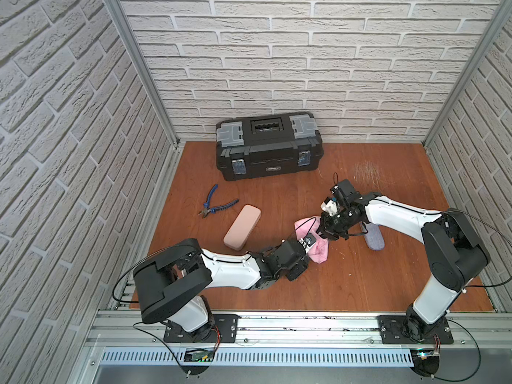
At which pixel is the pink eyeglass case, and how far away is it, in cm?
(239, 234), 91.8 cm
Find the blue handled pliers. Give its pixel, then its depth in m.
(207, 209), 0.985 m
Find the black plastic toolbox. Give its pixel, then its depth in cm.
(251, 146), 97.2 cm
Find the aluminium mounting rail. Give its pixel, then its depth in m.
(489, 331), 0.773 m
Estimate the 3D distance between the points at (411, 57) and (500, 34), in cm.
26.2
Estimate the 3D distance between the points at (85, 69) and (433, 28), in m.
1.059
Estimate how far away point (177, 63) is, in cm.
97.7
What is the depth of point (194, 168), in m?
1.135
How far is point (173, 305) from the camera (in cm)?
43.6
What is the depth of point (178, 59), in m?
0.962
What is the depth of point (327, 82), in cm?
103.8
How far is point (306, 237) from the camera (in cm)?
77.0
